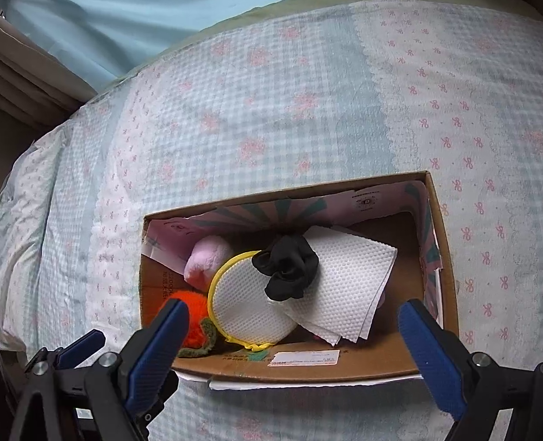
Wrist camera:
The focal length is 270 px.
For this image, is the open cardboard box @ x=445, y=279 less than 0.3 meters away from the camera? yes
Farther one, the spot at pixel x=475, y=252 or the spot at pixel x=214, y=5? spot at pixel x=214, y=5
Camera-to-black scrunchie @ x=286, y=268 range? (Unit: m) 0.240
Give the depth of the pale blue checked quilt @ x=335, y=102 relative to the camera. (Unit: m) 0.366
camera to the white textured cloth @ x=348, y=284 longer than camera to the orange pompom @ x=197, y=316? no
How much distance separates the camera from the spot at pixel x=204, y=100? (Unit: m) 0.476
